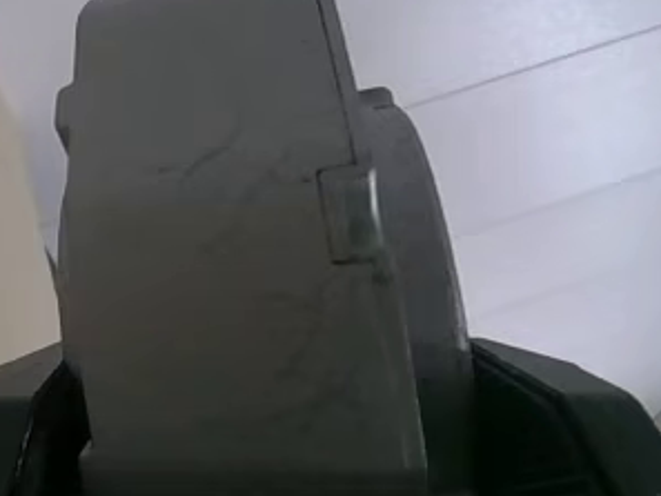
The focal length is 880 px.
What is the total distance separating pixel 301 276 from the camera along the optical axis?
0.261 feet

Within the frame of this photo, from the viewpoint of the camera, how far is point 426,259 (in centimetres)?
9.1

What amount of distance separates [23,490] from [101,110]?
42mm

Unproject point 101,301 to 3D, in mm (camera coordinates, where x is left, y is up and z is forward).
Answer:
(21, -5, 81)

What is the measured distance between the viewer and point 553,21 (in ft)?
2.635

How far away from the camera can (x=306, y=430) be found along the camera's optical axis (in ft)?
0.255

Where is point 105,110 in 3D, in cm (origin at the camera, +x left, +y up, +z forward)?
(2.3, 1.4, 9.1)

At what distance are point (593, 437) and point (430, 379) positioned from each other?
1.9 cm

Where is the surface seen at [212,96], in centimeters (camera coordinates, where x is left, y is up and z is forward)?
(1.2, 1.6, 9.1)

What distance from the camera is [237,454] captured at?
7.8cm

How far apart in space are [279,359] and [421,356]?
16 mm

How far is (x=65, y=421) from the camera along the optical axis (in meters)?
0.081

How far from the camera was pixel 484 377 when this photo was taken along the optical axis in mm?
89

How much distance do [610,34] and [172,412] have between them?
0.827m

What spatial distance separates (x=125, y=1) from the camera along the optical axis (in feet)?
0.339

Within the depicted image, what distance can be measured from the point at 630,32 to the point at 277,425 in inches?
32.91

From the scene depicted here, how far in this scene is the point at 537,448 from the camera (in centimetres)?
7.9
